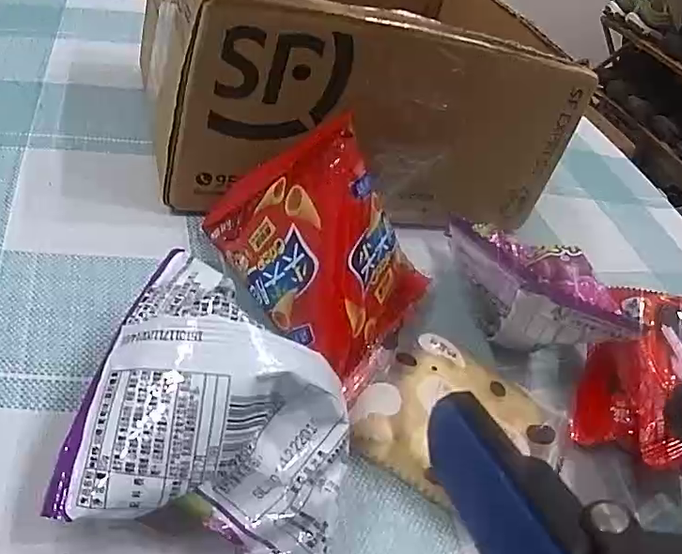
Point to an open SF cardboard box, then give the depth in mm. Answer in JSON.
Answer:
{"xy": [374, 95], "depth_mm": 252}

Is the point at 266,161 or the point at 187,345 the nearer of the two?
the point at 187,345

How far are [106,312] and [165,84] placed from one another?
12.1 centimetres

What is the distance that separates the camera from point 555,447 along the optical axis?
229 millimetres

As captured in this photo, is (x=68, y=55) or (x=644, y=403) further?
(x=68, y=55)

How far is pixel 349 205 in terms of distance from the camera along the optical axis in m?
0.221

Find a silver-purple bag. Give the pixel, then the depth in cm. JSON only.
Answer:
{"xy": [204, 413], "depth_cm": 14.6}

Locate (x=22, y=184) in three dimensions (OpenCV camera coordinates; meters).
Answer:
(-0.155, -0.045, 0.251)

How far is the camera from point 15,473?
5.91 inches

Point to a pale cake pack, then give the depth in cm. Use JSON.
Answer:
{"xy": [410, 420], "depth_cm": 19.9}

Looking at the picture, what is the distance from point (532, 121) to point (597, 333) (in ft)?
0.378

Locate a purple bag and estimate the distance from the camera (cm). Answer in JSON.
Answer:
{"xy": [524, 281], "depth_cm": 22.8}

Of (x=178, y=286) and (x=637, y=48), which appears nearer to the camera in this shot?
(x=178, y=286)

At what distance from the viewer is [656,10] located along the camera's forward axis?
5.490 ft

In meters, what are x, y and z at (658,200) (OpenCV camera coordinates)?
(0.314, -0.063, 0.497)

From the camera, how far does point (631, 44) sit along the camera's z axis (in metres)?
1.898

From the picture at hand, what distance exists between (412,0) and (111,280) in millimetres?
309

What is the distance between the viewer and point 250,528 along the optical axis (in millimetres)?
159

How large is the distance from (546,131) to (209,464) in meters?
0.242

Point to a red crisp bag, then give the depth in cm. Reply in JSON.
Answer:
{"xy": [317, 253], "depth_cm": 22.3}

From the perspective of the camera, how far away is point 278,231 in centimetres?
23.4

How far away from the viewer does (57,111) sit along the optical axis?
0.307 m
